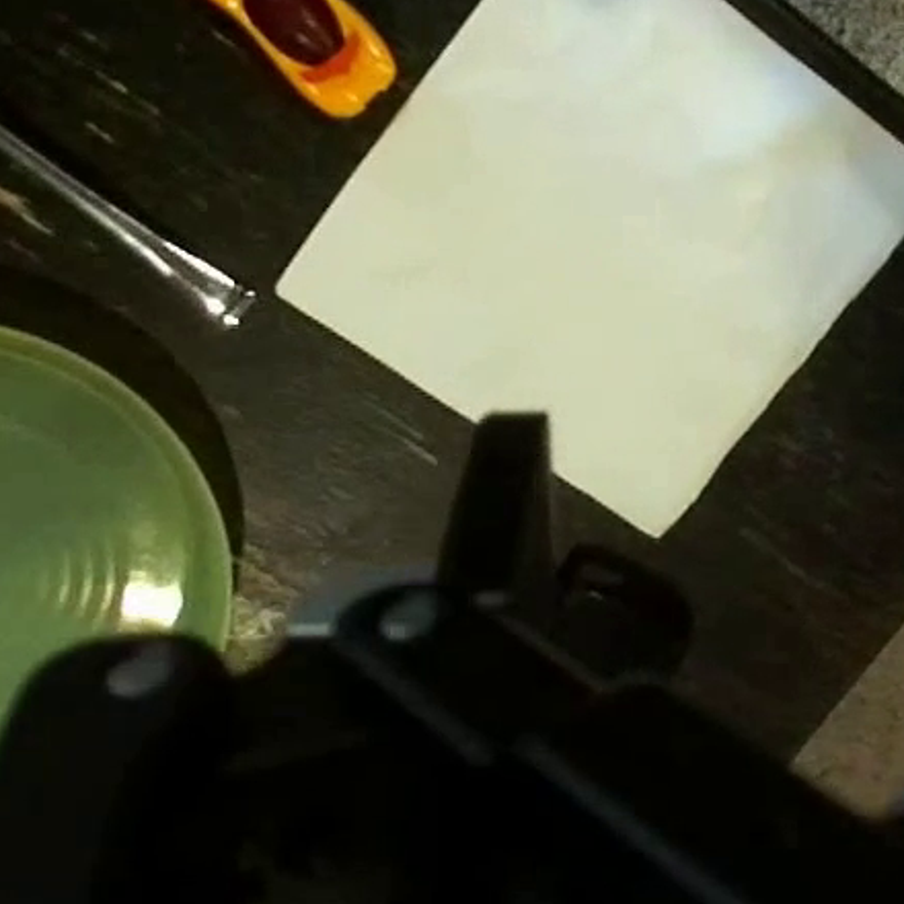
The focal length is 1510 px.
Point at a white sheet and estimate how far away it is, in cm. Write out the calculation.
Position in the image: (615, 212)
Edges: (471, 414), (757, 27)
Size in pixels = sqrt((757 - 471)^2 + (414 - 27)^2) = 481 px
Real size ≈ 16.4 cm
Depth = focal length * real size / size in pixels = 1510 * 16.4 / 481 = 51.5 cm
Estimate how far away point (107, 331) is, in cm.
49.2
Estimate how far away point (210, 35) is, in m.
0.47
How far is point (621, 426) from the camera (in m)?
0.53
